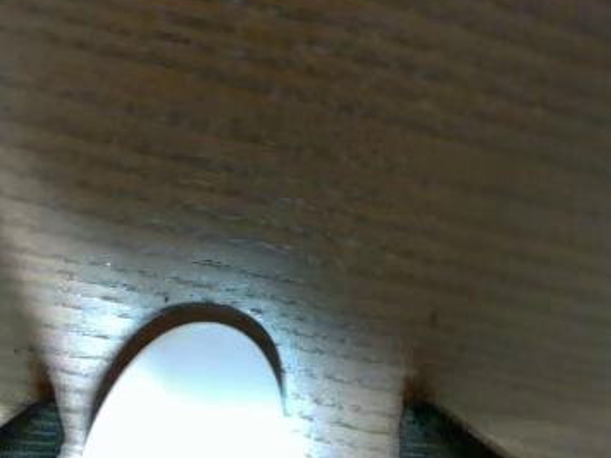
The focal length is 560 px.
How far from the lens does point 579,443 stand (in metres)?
0.107

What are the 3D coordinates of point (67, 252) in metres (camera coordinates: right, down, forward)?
(-0.034, 0.003, 0.076)

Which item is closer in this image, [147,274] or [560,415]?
[147,274]

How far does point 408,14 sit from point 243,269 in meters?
0.039

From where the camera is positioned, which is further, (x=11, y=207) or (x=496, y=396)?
(x=496, y=396)

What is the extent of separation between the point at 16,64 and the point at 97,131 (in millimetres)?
12

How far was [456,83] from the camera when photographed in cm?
7.1

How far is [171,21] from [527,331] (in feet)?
0.230

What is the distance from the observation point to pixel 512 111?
7.4cm

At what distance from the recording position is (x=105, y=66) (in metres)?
0.064

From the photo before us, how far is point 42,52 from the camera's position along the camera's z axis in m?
0.062

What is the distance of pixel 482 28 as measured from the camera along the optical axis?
0.068 metres

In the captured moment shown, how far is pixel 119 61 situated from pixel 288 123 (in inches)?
0.86

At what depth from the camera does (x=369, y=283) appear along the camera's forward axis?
84 mm

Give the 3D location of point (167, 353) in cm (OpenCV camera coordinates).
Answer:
(-2.1, 1.9, 8.3)

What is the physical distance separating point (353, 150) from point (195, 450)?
53 mm

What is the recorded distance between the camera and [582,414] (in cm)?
10.3

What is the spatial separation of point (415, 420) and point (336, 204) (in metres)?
0.037

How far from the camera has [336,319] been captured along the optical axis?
3.42 inches

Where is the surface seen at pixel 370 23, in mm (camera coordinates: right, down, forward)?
(7, -24, 66)
